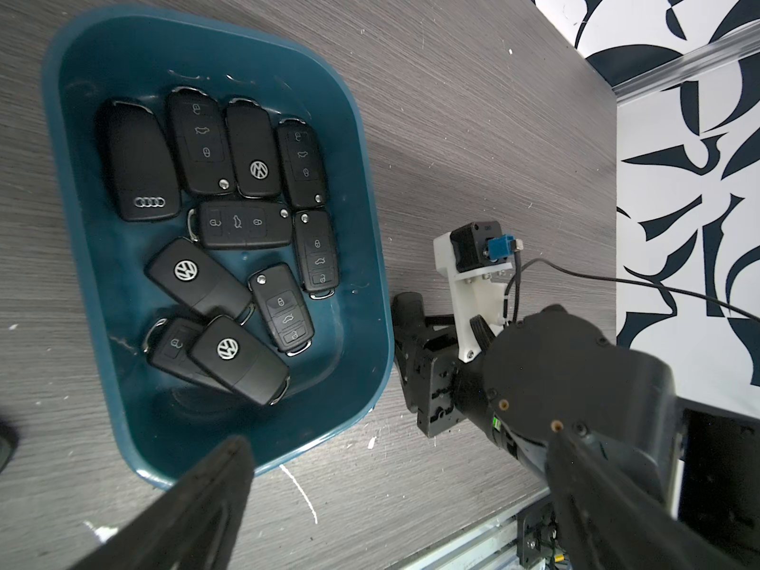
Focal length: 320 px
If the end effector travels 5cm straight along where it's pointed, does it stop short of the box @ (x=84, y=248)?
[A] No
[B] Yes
[B] Yes
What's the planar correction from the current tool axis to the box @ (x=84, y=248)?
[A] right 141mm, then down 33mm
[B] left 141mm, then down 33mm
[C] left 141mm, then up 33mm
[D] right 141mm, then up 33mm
[C] left 141mm, then up 33mm
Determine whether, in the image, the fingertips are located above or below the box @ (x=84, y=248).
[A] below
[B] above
[A] below
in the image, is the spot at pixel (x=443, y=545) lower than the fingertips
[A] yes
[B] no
[A] yes
